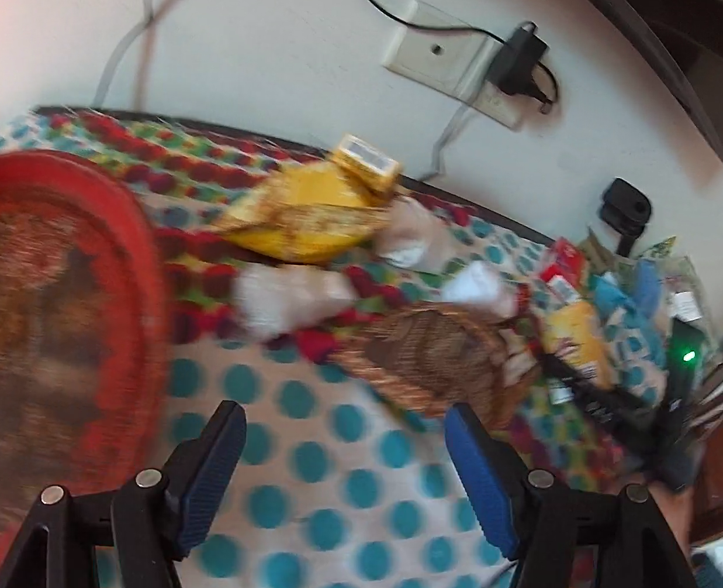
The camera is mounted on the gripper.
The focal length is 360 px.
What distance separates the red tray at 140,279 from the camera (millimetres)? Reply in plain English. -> Seen from the camera, the red tray at 140,279 lies at a depth of 186 mm.
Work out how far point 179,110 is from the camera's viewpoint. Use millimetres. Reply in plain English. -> The estimated depth of point 179,110 from the camera is 323 mm.
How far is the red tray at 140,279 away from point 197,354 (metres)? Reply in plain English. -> A straight line from the red tray at 140,279 to point 197,354 would be 0.058 m long.
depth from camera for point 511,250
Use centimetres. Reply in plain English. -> The camera is separated from point 511,250 by 40.6 cm.
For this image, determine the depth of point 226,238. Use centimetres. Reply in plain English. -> Along the camera's viewing axis, point 226,238 is 22.5 cm out.
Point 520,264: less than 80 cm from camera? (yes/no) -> yes
